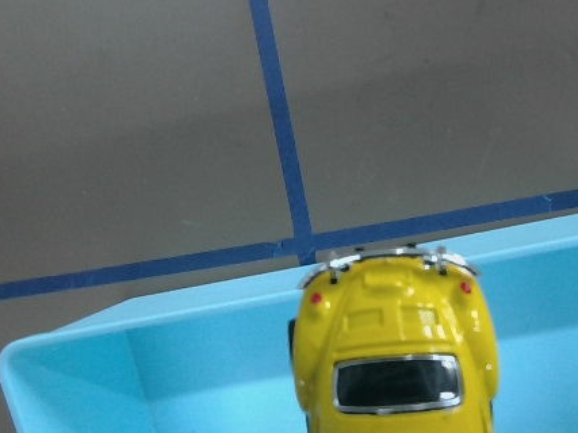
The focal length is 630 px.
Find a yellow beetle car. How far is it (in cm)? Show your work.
Position in the image: (395, 363)
Opposite edges: (308, 415), (490, 410)
Apparent size = sqrt((490 - 308)^2 + (415 - 410)^2) = 182 px
Actual size ≈ 4.1 cm
Distance from the camera = focal length * actual size / apparent size = 630 * 4.1 / 182 = 14.2 cm
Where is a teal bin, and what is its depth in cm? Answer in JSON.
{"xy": [154, 407], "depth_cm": 37.6}
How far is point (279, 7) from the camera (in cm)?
33.4
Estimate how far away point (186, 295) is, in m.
0.322
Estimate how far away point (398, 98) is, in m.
0.338
